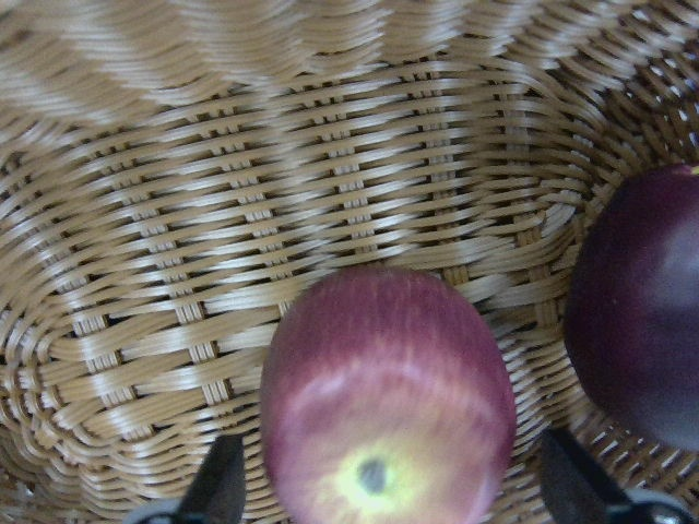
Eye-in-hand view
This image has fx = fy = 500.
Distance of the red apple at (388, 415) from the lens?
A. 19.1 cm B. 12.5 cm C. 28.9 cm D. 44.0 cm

B

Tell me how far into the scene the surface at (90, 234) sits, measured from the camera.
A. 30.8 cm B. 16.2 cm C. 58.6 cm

B

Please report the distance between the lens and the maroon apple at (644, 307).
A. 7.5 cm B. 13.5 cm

B

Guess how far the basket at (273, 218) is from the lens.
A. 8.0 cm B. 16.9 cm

B

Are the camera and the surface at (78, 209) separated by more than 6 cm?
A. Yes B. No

A

